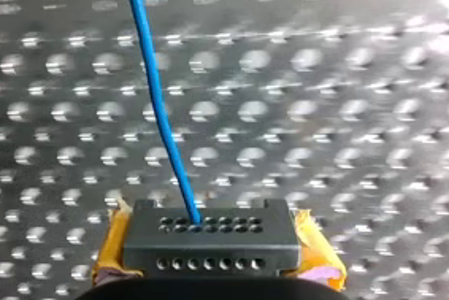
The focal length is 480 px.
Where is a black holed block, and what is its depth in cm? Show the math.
Position in the image: (210, 234)
Edges: (124, 238), (297, 238)
Size in the image = 297 - 124 = 173 px
True size ≈ 4.1 cm
Distance from the camera = focal length · true size / size in the image = 480 · 4.1 / 173 = 11.4 cm
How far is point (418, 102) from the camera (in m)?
0.184
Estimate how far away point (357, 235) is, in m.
0.207
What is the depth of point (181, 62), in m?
0.191
